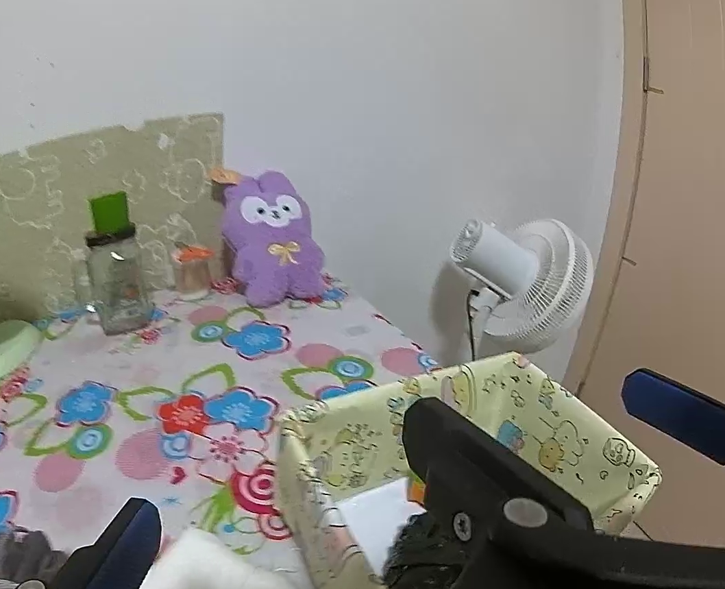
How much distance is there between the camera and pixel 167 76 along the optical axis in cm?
54.9

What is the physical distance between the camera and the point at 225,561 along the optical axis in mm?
201

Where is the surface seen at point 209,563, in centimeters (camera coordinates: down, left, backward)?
(15.4, 8.9, -19.8)

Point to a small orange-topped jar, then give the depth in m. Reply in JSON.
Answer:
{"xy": [192, 269], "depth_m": 0.595}

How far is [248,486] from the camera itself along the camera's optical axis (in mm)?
297

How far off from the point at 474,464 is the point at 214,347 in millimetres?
466

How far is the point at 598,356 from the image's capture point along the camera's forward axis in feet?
3.922

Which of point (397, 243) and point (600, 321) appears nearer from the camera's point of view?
point (397, 243)

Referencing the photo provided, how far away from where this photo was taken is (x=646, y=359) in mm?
1022

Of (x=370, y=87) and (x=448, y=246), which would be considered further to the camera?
(x=448, y=246)

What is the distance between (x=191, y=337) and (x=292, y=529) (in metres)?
0.339

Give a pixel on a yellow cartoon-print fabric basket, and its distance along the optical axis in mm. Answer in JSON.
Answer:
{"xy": [355, 441], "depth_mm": 260}

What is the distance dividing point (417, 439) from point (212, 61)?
0.682 m

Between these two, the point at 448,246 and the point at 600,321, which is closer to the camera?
the point at 448,246

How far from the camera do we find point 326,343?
51.4 centimetres

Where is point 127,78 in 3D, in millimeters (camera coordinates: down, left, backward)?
(-356, 340, -518)

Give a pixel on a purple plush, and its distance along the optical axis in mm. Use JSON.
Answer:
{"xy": [276, 242], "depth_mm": 603}

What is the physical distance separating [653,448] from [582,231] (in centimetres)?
67.7

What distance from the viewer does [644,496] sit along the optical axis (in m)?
0.184

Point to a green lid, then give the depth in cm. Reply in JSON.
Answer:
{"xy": [110, 213], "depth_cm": 47.0}

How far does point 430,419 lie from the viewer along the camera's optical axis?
0.288 ft
